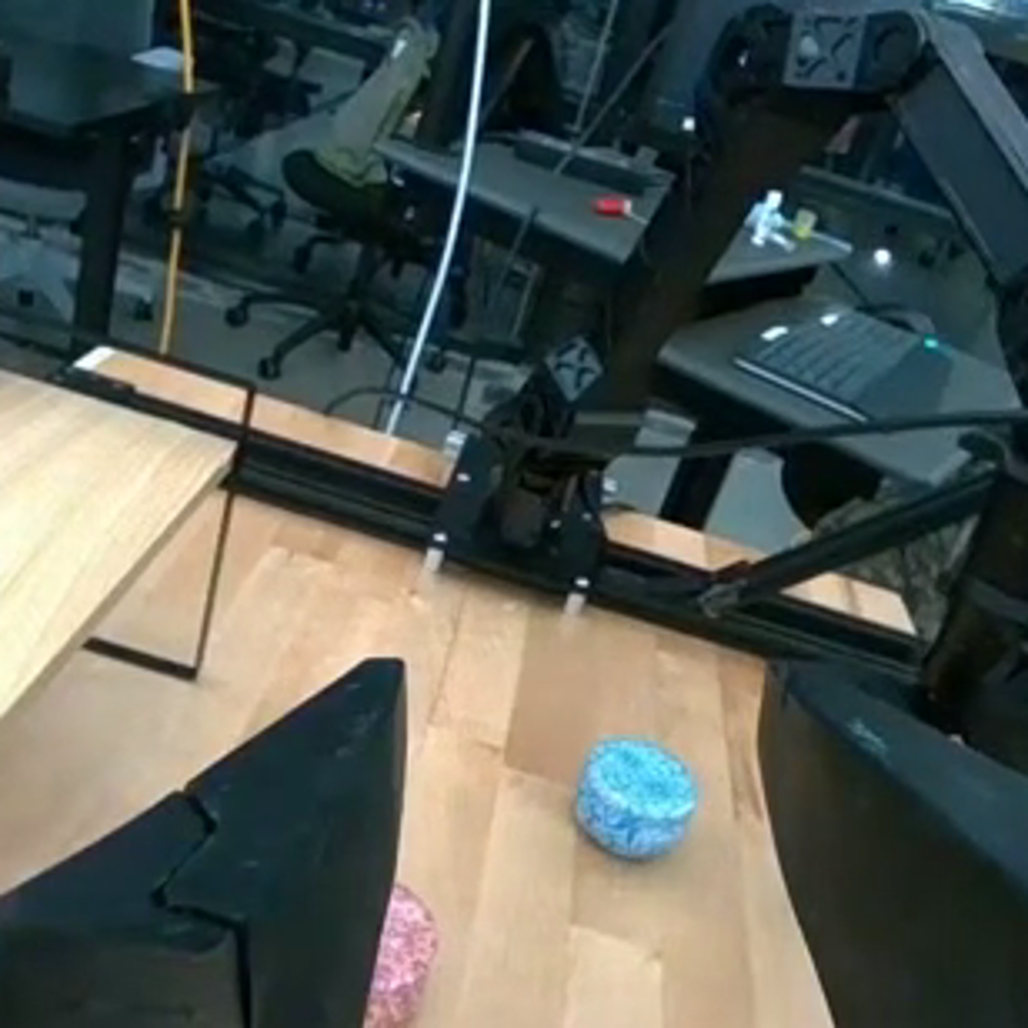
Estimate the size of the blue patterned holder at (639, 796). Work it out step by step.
True size ≈ 6.0 cm
Edges: (580, 772), (685, 824)
Size in the image = √((685 − 580)² + (824 − 772)²) = 117 px
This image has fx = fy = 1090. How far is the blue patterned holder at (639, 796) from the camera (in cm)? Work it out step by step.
Distance = focal length × true size ÷ size in the image = 1090 × 6.0 ÷ 117 = 55.9 cm
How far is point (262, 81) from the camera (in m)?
3.498
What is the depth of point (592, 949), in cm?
51.7
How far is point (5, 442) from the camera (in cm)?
48.9
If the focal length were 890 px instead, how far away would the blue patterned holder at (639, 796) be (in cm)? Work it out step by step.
Distance = focal length × true size ÷ size in the image = 890 × 6.0 ÷ 117 = 45.6 cm
